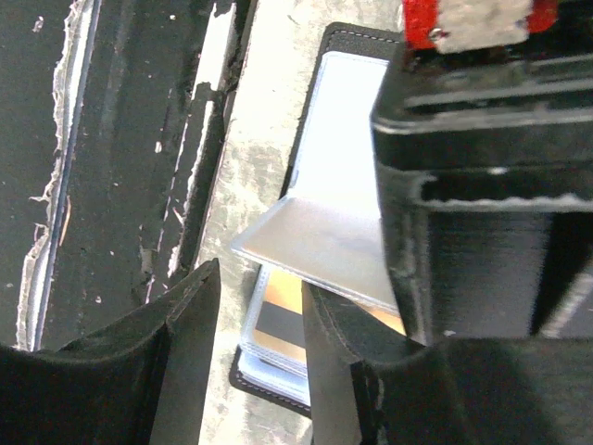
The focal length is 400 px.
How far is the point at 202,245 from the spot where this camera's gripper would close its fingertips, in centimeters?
4.0

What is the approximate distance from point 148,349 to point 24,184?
154mm

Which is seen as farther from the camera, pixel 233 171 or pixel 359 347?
pixel 233 171

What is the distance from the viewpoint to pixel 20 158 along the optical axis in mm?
178

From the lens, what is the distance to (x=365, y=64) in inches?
6.19

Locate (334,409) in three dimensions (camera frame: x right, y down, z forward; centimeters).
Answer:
(0.6, 3.1, 6.8)

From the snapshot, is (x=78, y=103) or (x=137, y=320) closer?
(x=137, y=320)

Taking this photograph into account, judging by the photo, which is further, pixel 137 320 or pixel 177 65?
pixel 177 65

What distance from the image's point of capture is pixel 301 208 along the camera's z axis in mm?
162

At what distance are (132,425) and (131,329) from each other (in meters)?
0.025

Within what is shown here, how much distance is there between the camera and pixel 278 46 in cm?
16.1

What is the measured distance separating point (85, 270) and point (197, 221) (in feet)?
0.203

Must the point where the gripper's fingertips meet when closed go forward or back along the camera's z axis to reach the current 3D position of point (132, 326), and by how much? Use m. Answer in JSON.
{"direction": "back", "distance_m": 0.065}

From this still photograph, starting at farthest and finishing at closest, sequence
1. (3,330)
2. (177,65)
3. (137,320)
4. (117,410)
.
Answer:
(3,330) > (177,65) > (137,320) > (117,410)

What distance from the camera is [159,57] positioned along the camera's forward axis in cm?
16.8

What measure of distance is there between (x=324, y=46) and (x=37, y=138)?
0.134m

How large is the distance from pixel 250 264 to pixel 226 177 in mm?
39

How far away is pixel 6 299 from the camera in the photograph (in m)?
0.188

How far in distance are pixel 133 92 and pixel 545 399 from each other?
180 millimetres

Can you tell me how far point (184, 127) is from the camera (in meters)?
0.170

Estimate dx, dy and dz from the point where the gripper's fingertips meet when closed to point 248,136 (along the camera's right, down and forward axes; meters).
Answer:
(-0.006, -0.054, 0.019)

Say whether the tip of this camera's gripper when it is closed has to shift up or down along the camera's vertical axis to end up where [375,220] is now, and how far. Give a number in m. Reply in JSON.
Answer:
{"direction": "up", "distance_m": 0.019}

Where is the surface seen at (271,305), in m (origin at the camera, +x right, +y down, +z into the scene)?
(-0.011, 0.036, 0.174)

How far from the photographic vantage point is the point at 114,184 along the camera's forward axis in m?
0.178

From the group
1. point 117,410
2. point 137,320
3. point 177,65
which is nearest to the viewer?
point 117,410

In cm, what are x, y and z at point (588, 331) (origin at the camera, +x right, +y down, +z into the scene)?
(5.2, 1.9, 7.4)

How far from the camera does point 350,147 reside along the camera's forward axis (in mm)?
162
